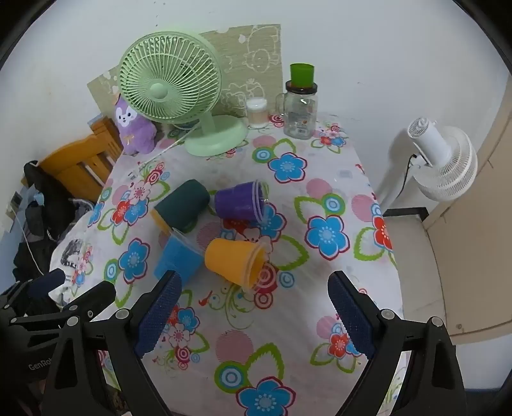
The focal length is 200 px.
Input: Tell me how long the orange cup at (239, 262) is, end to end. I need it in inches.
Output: I make the orange cup at (239, 262) about 3.4 inches.
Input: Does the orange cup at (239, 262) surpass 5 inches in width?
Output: no
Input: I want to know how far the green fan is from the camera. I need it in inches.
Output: Approximately 9.5 inches.
